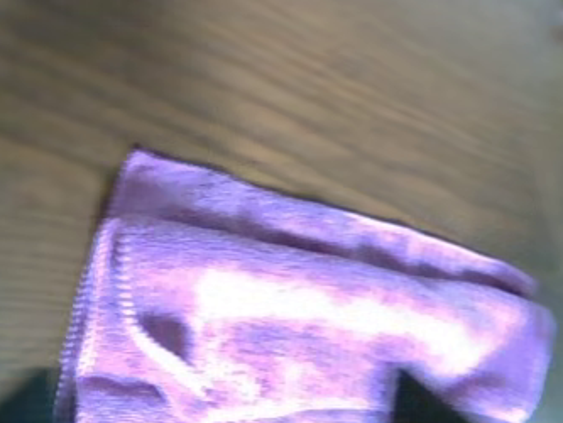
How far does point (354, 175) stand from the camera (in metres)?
0.288

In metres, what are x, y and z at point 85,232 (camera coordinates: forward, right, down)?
(0.193, -0.071, 0.008)

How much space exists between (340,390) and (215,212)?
10.5 cm

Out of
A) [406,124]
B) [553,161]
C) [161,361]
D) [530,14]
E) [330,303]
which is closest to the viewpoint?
[161,361]

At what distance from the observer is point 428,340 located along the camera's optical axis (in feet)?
0.988

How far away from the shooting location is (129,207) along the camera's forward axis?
0.666 feet

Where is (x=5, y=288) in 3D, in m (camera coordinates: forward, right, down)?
(0.175, -0.093, 0.026)

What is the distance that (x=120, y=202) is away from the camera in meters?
0.201

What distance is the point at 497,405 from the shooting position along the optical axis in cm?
33.6

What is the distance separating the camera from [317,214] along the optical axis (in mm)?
267

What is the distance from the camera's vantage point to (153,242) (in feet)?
0.653

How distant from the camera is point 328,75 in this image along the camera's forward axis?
0.274 meters

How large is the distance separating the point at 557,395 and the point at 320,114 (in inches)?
12.51

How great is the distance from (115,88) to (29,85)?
0.032 m

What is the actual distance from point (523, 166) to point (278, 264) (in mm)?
248

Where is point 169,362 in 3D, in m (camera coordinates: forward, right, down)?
(0.203, -0.042, 0.057)

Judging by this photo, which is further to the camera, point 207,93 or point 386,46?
point 386,46

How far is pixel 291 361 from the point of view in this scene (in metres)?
0.242

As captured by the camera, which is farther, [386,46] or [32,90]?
[386,46]

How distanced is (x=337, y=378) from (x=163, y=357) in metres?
0.094

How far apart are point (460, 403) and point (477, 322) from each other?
0.047 meters

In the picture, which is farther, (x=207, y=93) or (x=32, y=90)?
(x=207, y=93)

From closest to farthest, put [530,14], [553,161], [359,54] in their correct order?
[359,54] → [530,14] → [553,161]
